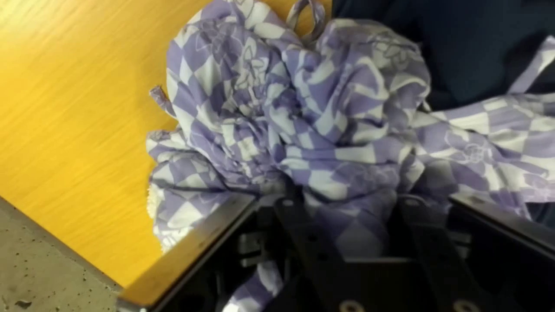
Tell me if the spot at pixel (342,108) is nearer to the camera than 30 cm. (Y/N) Y
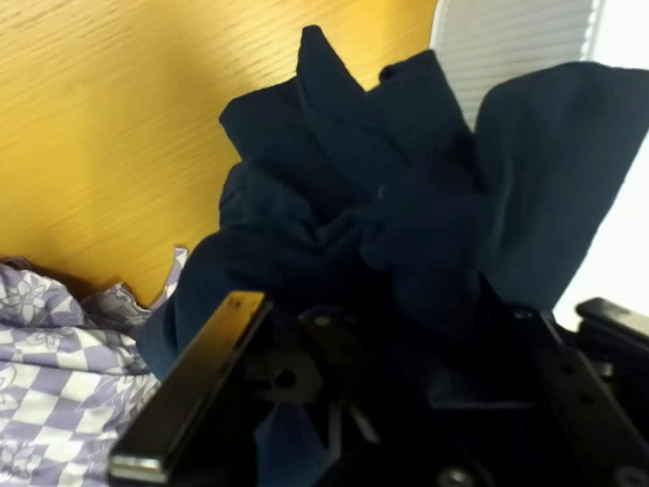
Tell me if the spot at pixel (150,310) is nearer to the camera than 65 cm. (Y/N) Y
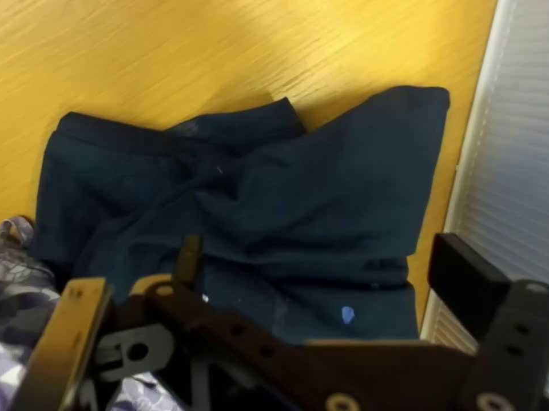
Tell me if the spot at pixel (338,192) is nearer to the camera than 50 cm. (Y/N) Y
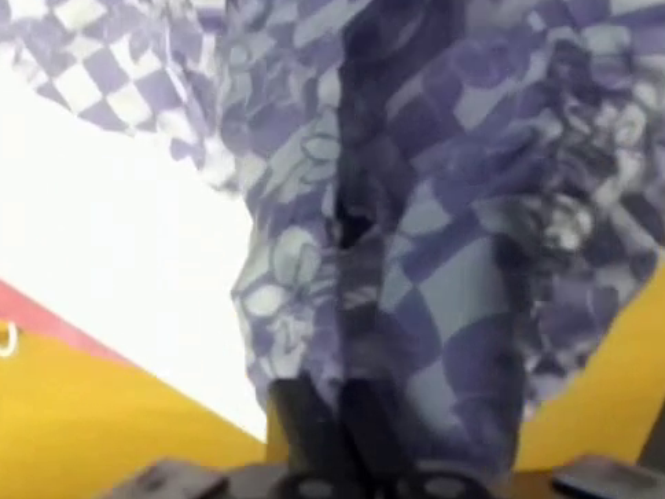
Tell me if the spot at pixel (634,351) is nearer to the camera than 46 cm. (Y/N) N
